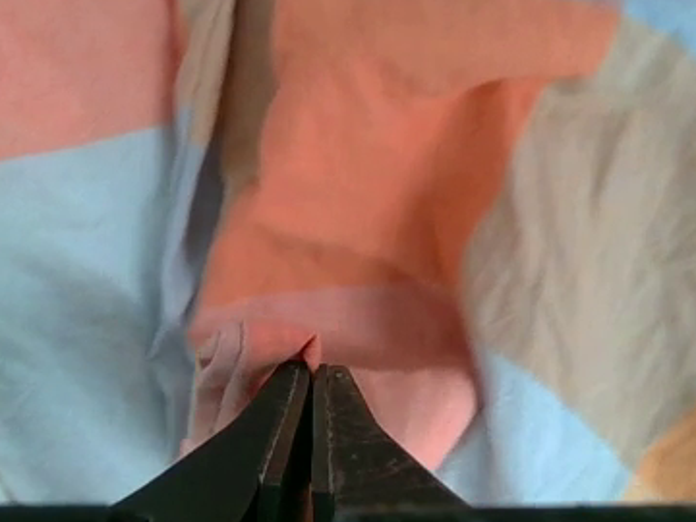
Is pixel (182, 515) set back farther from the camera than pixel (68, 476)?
No.

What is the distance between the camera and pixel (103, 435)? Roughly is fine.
Approximately 8 in.

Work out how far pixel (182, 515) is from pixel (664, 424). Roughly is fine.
Approximately 8 in.

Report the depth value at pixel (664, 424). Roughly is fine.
Approximately 9 in.

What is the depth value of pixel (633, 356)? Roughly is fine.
Approximately 9 in.

